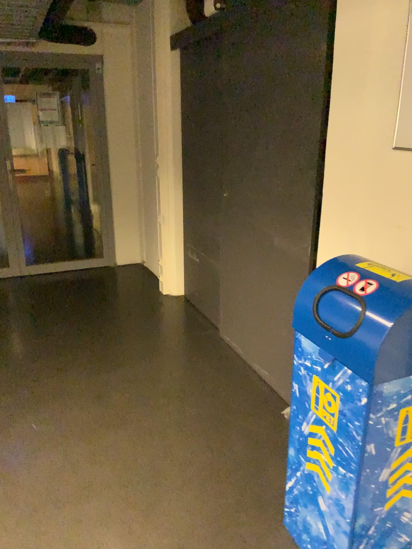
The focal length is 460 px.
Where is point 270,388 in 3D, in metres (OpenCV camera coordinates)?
(0.38, 0.69, 2.63)

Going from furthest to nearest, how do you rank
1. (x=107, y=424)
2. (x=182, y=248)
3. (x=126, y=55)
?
(x=126, y=55), (x=182, y=248), (x=107, y=424)

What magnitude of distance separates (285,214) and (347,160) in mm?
606

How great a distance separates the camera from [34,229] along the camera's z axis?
4668 millimetres

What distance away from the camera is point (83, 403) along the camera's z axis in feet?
8.40

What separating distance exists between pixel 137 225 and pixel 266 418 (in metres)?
2.93

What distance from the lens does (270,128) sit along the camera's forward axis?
2.36 meters

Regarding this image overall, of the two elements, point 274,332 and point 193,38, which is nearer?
point 274,332

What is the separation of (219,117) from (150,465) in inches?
83.2

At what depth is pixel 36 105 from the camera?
4.30 meters

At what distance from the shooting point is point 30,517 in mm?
1816

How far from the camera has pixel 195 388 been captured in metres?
2.70

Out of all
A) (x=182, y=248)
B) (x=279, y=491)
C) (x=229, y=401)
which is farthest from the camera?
(x=182, y=248)

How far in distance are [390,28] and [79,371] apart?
2.45 meters

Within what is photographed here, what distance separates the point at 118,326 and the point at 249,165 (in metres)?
1.66

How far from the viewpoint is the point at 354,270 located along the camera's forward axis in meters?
1.38

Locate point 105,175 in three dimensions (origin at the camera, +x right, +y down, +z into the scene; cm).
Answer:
(-104, -96, 473)

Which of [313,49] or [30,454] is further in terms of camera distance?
[30,454]

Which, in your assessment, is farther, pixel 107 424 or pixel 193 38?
pixel 193 38

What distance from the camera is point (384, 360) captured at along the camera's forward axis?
1.18m

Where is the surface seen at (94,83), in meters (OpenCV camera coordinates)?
(-1.11, -1.86, 4.58)

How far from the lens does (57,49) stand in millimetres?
4102

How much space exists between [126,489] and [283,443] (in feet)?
2.53
